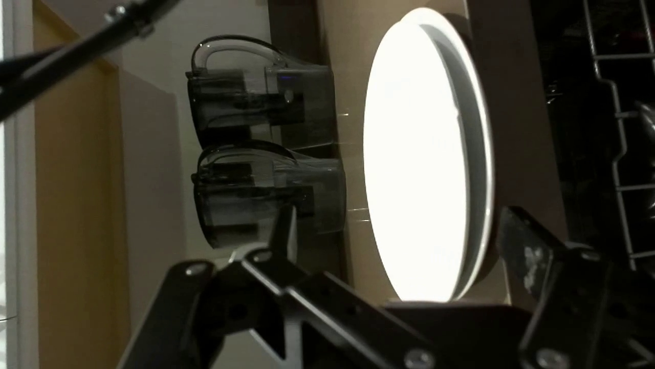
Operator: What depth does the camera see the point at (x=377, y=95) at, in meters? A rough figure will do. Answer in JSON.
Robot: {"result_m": 0.32}
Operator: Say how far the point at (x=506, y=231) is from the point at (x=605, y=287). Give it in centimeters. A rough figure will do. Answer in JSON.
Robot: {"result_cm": 6}
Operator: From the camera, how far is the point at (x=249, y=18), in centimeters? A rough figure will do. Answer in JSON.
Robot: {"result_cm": 88}
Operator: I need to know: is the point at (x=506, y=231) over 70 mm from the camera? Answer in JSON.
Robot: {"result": true}
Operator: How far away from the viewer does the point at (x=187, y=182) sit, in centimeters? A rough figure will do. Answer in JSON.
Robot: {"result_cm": 82}
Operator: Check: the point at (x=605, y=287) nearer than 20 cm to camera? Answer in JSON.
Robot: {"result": true}
